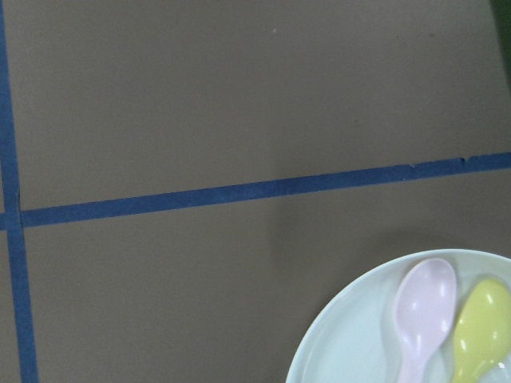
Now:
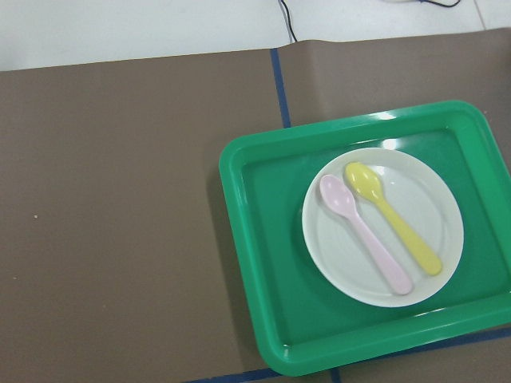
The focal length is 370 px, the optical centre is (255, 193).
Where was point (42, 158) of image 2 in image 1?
out of view
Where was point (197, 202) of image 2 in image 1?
out of view
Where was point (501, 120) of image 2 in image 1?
out of view
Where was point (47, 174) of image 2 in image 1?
out of view
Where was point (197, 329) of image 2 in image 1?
[444, 75]
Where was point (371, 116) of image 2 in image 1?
out of view
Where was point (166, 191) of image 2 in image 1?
out of view
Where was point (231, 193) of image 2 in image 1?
out of view
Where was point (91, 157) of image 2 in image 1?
out of view
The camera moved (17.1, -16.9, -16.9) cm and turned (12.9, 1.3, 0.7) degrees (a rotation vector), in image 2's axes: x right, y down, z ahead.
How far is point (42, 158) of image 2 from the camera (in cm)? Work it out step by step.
Match in image 1: out of view, so can't triangulate
Estimated depth ~ 44.7 cm
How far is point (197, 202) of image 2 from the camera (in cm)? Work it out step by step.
Match in image 1: out of view, so can't triangulate
Estimated depth ~ 44.0 cm
